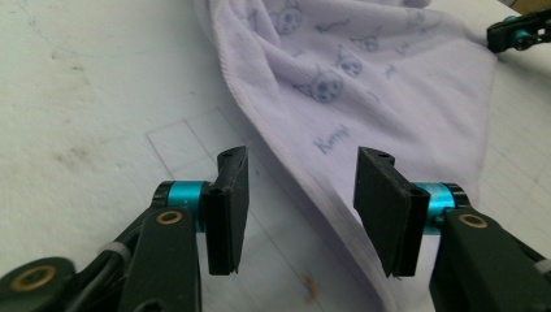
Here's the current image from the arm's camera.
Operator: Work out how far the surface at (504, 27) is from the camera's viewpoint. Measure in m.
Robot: 0.286
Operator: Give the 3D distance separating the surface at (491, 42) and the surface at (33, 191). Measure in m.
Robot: 0.395
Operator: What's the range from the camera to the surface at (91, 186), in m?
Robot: 0.109
